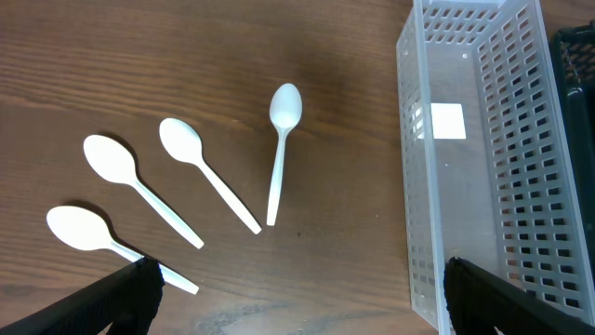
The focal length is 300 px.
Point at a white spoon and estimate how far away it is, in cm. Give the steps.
Pixel: (110, 158)
Edges: (87, 137), (198, 247)
Size in the image = √((198 - 87)² + (247 - 137)²) = 156 px
Actual size ≈ 17.2 cm
Distance = focal length · actual size / size in the image = 300 · 17.2 / 156 = 33.1 cm
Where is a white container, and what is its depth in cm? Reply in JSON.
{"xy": [493, 214], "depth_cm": 34.2}
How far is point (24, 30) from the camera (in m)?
0.361
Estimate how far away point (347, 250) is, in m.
0.326
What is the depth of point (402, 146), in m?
0.353
